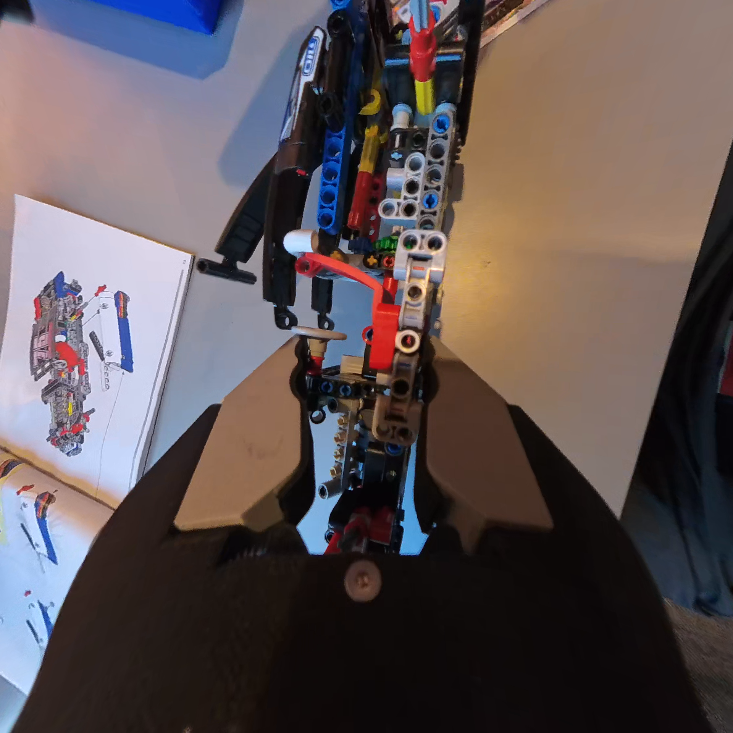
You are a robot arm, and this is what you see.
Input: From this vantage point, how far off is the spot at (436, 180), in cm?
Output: 10.9 centimetres
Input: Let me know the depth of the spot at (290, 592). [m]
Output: 0.049 metres
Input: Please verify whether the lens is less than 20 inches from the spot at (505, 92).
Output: Yes
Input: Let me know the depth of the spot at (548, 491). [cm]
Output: 6.8 centimetres
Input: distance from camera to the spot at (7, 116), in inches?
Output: 11.3 inches
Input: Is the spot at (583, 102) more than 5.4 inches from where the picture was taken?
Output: Yes
